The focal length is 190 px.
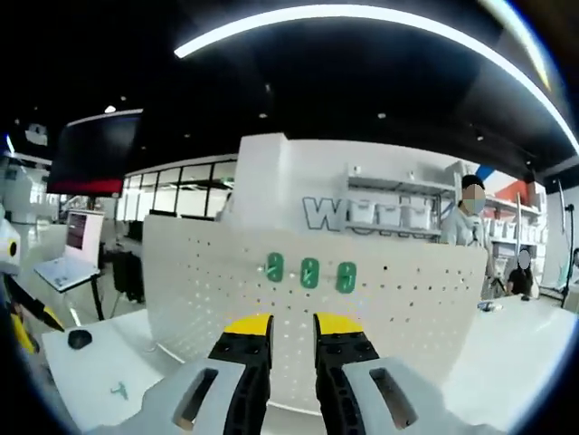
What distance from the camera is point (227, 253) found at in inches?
11.83

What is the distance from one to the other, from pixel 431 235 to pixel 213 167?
167.94 inches

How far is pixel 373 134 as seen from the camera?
2373 millimetres

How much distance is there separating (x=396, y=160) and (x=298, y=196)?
5.252ft

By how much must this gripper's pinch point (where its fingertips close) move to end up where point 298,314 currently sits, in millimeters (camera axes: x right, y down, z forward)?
(-2, 80, 137)

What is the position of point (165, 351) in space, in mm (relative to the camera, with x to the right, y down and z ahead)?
(-352, 349, 352)

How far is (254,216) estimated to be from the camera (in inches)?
106.88

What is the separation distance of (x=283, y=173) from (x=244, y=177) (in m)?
0.596

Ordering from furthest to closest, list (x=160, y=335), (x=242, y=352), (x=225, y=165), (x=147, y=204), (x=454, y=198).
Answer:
1. (x=147, y=204)
2. (x=225, y=165)
3. (x=454, y=198)
4. (x=160, y=335)
5. (x=242, y=352)

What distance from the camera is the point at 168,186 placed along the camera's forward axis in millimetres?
4184

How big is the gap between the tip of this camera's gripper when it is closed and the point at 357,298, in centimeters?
14.9

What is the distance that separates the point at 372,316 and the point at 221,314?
0.832ft

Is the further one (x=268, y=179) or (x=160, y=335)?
(x=268, y=179)

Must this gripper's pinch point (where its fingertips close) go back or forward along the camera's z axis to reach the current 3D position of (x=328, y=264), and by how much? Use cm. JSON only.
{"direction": "forward", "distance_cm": 12.9}

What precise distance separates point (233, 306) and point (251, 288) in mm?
52

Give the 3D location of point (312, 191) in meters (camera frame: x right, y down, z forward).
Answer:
(0.289, -0.483, 2.793)

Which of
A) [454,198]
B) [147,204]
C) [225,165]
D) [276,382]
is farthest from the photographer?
[147,204]

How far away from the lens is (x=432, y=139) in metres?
2.018

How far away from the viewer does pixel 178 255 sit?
33.4cm

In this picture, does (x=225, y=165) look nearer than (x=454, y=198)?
No

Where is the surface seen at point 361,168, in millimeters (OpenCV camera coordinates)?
(1005, -827, 2610)

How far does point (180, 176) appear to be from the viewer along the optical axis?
4.074m

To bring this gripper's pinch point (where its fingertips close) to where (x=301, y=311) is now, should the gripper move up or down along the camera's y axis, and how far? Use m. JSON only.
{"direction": "down", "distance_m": 0.073}

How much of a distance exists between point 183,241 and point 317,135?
9.114ft

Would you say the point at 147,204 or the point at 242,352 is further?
the point at 147,204

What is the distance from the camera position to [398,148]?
2.452 metres

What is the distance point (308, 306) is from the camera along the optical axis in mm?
262
